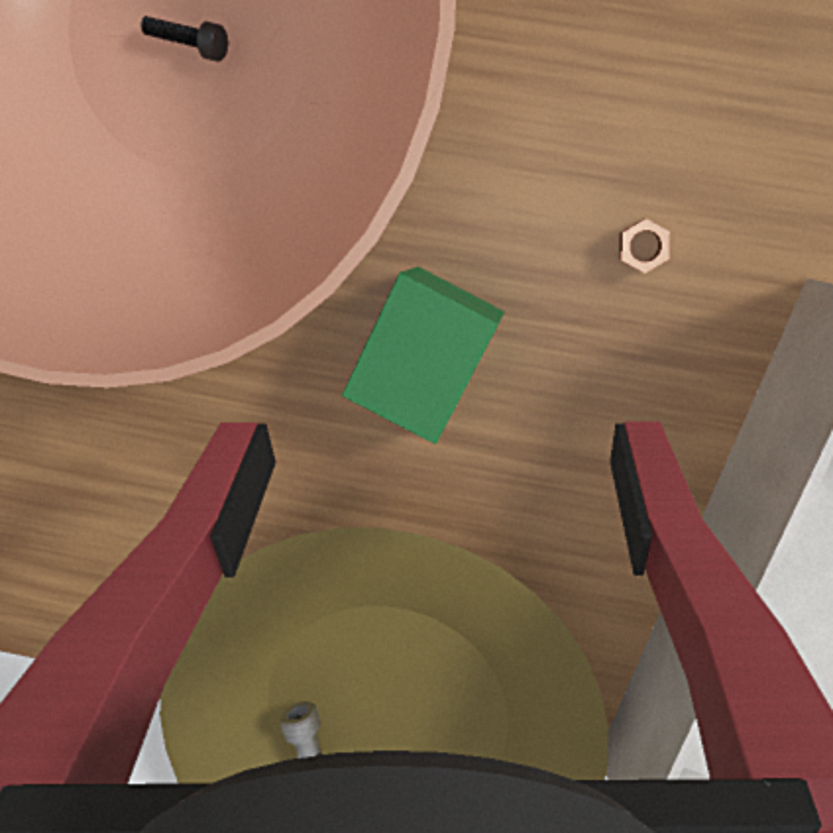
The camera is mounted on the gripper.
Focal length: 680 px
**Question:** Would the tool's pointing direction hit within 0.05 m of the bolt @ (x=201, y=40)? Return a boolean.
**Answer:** false

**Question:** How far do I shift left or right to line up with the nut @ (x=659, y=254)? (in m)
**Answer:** right 0.058 m

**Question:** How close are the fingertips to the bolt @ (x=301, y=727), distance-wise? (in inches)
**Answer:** 5.3 in

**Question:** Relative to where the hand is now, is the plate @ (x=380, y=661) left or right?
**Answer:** left

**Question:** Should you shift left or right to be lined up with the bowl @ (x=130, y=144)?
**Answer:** left

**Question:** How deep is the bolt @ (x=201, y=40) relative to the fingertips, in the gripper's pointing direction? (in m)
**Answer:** 0.085 m

